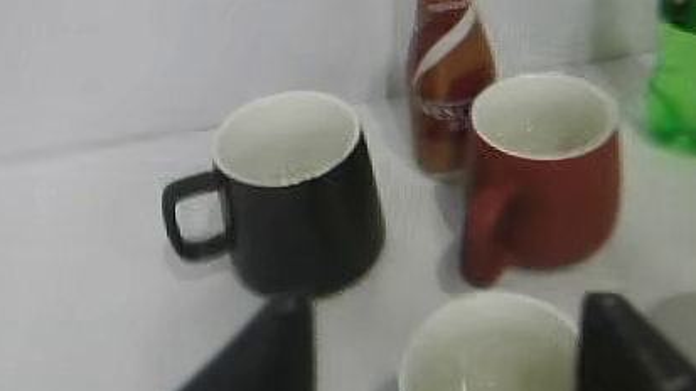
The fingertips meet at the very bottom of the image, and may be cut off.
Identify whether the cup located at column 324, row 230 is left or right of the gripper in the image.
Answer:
Left
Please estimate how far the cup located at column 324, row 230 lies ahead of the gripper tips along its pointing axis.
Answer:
Approximately 11 inches
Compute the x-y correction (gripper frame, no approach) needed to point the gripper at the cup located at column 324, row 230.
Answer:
Left: 2 inches / down: 5 inches
